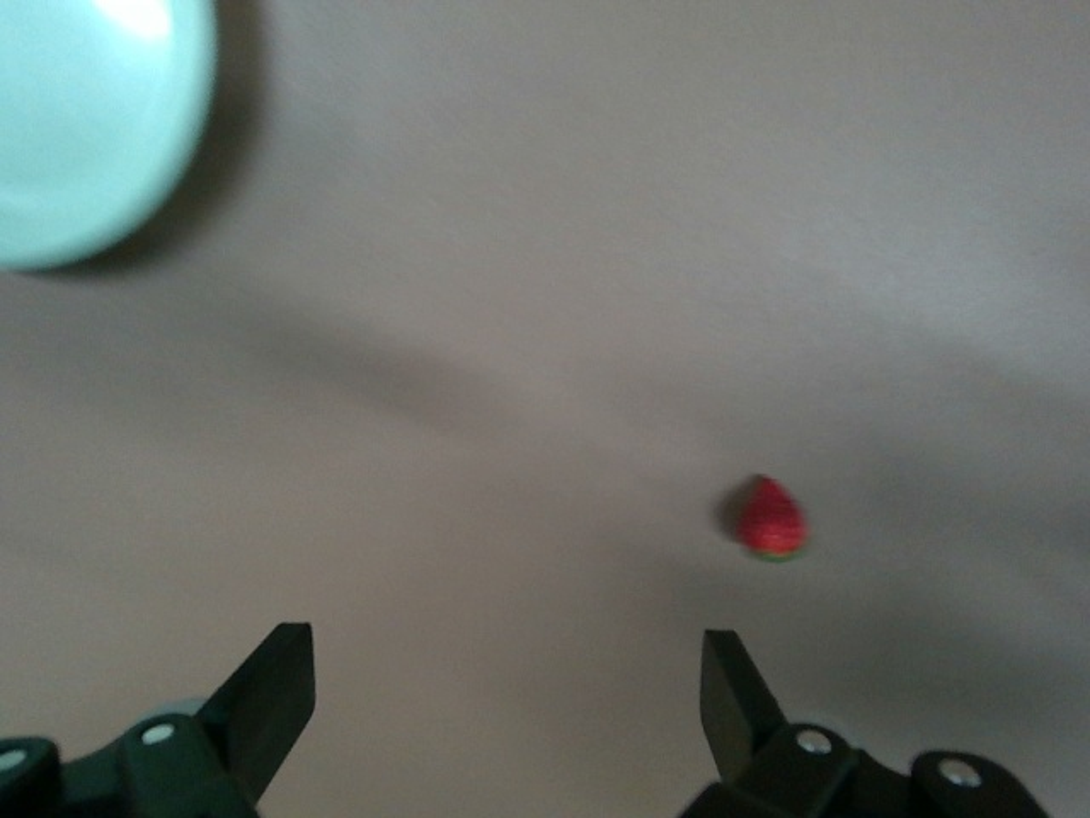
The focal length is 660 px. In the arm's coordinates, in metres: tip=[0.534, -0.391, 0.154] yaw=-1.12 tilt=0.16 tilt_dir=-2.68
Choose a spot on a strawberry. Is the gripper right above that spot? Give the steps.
Strawberry: pixel (770, 520)
Spot straight below the gripper: (527, 464)
Gap right in the image ≈ 0.112 m
Gap up in the image ≈ -0.024 m
Image right, in the arm's axes = (cos(yaw), sin(yaw)) = (cos(-1.12), sin(-1.12)) = (0.436, -0.900)
Image up, in the arm's axes = (-sin(yaw), cos(yaw)) = (0.900, 0.436)
Move = gap right × image right + gap up × image up = 0.112 × (0.436, -0.900) + (-0.024) × (0.900, 0.436) = (0.027, -0.111) m
Goal = tip + move = (0.534, -0.391) + (0.027, -0.111) = (0.561, -0.502) m
Length of the move = √(0.027² + (-0.111)²) = 0.114 m
Lined up (within 0.02 m)? 0.114 ≥ 0.02, so no
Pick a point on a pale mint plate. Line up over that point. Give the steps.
Pale mint plate: pixel (104, 77)
Spot straight below the gripper: (527, 464)
Gap right in the image ≈ -0.168 m
Gap up in the image ≈ 0.172 m
Image right, in the arm's axes = (cos(yaw), sin(yaw)) = (cos(-1.12), sin(-1.12)) = (0.436, -0.900)
Image up, in the arm's axes = (-sin(yaw), cos(yaw)) = (0.900, 0.436)
Move = gap right × image right + gap up × image up = -0.168 × (0.436, -0.900) + 0.172 × (0.900, 0.436) = (0.082, 0.226) m
Goal = tip + move = (0.534, -0.391) + (0.082, 0.226) = (0.616, -0.165) m
Length of the move = √(0.082² + 0.226²) = 0.240 m
Lined up to begin with (within 0.02 m)? 0.240 ≥ 0.02, so no
